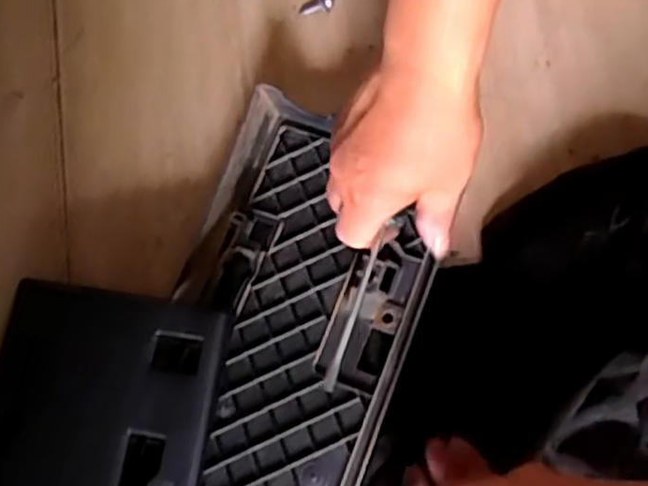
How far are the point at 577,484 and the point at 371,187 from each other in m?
0.19

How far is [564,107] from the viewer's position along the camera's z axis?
55.2cm

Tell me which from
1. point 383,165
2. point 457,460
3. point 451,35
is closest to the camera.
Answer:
point 451,35

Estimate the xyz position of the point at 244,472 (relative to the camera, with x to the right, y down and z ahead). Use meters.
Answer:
(-0.050, 0.148, 0.493)

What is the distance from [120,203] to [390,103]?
255mm

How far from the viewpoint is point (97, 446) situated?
1.560ft

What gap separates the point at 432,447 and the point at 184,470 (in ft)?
0.49

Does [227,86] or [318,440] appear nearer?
[318,440]

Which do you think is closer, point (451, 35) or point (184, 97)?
point (451, 35)

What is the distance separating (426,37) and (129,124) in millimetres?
298

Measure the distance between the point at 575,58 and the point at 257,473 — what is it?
0.39 m

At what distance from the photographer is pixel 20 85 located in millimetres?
588

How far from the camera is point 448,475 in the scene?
45.2 cm

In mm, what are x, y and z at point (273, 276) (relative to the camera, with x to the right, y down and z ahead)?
(-34, 23, 521)

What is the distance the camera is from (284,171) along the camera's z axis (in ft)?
1.76

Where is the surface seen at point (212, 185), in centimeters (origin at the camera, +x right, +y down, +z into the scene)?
(-8.3, -4.4, 56.1)

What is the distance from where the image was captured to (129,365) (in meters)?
0.48

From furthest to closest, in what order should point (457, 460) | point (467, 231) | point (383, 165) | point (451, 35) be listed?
point (467, 231), point (457, 460), point (383, 165), point (451, 35)

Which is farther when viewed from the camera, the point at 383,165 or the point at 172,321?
the point at 172,321

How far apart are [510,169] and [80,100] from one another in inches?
13.22

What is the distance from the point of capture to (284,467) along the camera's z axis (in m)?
0.49

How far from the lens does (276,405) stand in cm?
49.9

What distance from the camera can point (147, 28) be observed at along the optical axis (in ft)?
1.94
